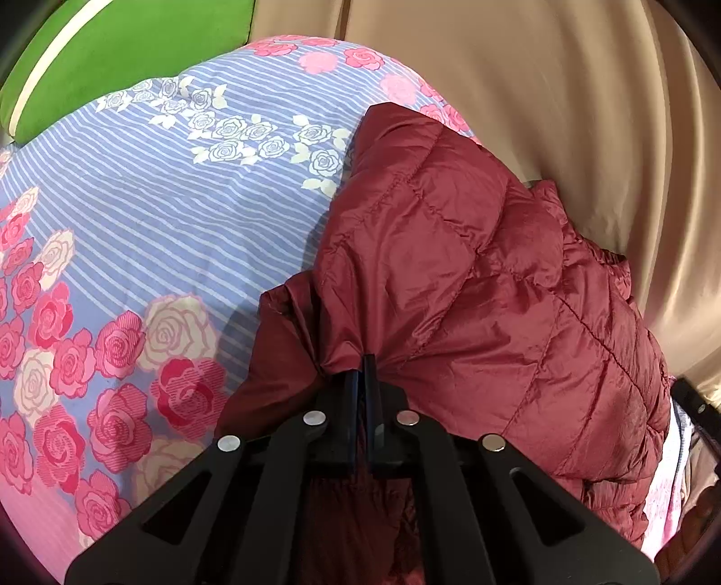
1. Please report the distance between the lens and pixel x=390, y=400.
It's 8.7 cm away.
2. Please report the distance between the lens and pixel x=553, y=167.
It's 22.9 cm away.
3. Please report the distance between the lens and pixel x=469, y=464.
It's 6.2 cm away.
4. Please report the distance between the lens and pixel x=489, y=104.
It's 21.5 cm away.
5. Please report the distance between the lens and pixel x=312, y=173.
It's 16.5 cm away.
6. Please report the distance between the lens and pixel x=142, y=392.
It's 9.1 cm away.
